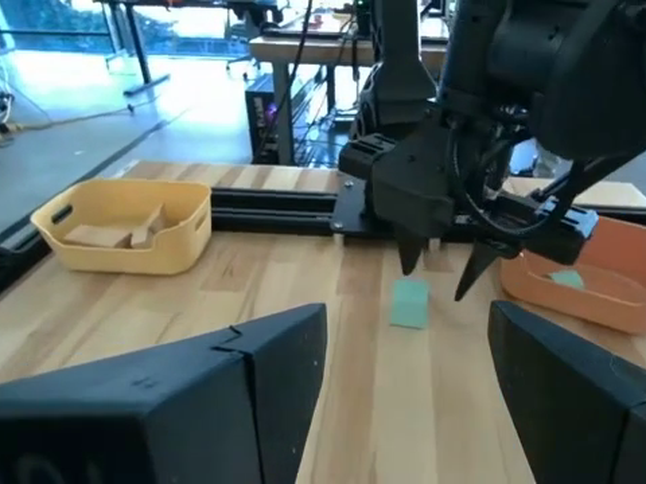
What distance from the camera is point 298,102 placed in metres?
2.064

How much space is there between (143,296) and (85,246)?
7.8 cm

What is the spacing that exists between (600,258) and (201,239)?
41.1 centimetres

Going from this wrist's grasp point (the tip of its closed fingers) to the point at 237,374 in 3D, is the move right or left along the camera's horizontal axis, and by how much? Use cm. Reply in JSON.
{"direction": "left", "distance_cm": 3.3}

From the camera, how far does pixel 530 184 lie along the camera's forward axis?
60.6 centimetres

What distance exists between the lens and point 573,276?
401 mm

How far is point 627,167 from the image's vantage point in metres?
2.618

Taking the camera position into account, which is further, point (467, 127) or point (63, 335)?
point (63, 335)

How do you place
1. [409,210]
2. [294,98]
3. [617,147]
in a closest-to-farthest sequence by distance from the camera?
[617,147], [409,210], [294,98]

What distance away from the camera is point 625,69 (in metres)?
0.169

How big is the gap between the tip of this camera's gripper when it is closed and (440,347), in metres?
0.268

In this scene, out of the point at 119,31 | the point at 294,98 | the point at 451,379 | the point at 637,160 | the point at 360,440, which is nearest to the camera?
the point at 360,440

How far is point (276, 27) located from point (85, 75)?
3.359 metres

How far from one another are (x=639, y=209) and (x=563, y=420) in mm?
557

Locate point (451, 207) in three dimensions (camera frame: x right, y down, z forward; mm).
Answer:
(70, -19, 231)

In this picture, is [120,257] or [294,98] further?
[294,98]

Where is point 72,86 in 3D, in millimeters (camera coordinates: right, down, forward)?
(-2195, -1368, 4062)

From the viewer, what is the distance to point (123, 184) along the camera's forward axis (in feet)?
1.674

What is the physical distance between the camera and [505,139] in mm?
254

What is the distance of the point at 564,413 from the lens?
0.223 feet

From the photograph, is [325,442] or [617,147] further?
[325,442]

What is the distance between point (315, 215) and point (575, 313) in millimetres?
292

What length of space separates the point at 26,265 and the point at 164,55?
14.371 feet

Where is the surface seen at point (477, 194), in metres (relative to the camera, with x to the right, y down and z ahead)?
(0.089, -0.028, 0.244)

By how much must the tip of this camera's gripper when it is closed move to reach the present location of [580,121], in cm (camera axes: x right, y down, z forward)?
(9.0, -7.2, 6.9)

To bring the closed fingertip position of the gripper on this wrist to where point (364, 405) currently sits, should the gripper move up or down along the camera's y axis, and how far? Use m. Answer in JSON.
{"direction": "down", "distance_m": 0.099}

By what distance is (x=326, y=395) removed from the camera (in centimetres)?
32.2
